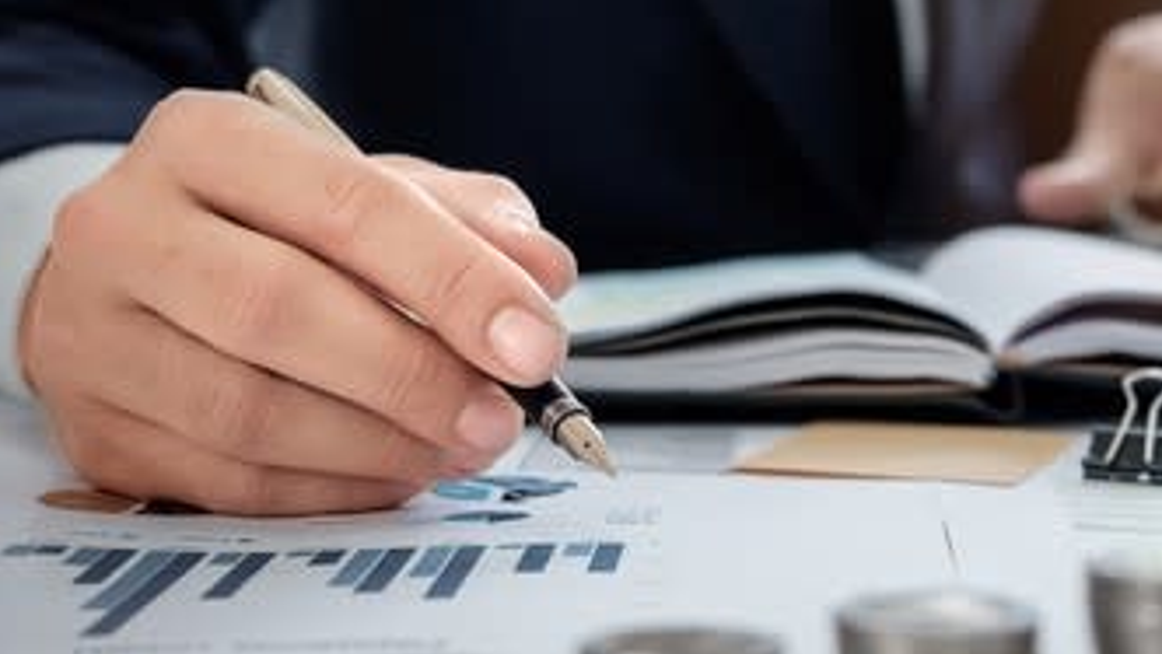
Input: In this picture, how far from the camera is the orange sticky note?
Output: Around 120.4 centimetres
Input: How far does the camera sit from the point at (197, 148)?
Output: Around 109.0 centimetres
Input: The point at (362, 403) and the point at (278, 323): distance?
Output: Around 2.9 centimetres
